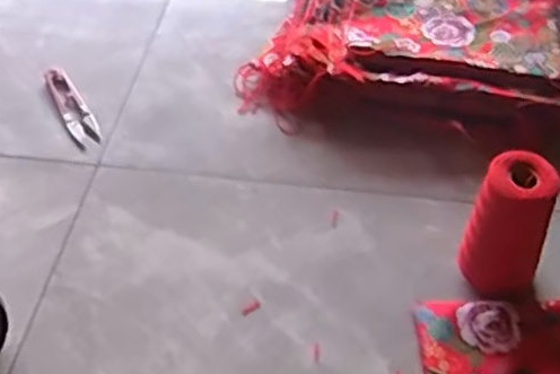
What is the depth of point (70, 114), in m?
0.693
